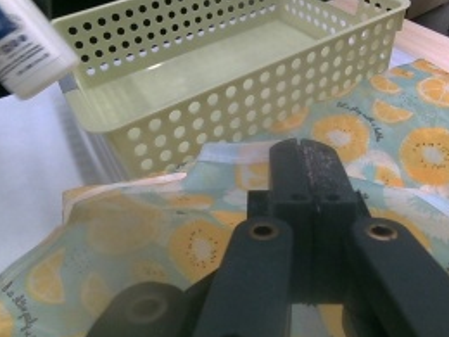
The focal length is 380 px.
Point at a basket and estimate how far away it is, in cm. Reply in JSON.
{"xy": [246, 104], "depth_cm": 29.4}
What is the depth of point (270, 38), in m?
0.475
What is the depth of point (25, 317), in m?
0.202
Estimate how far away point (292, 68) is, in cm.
30.0
